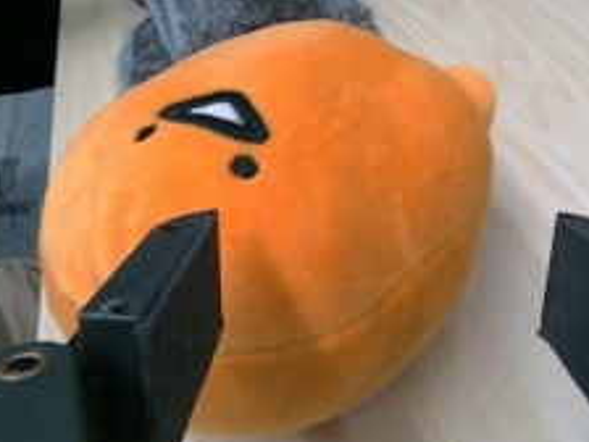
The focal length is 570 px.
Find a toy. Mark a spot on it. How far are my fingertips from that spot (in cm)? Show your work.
Where the fingertips would meet: at (373, 241), depth ~ 11.2 cm
Toy: at (298, 196), depth ~ 12.9 cm
Forward = object depth - fingertip depth = 12.9 - 11.2 = 1.7 cm
Right of the fingertips ~ -1.6 cm
Down from the fingertips ~ -0.9 cm
Total distance = sqrt(forward**2 + right**2 + down**2) = sqrt(1.7**2 + (-1.6)**2 + (-0.9)**2) = 2.5 cm
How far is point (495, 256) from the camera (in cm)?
22.0
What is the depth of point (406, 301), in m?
0.137
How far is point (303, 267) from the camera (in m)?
0.125
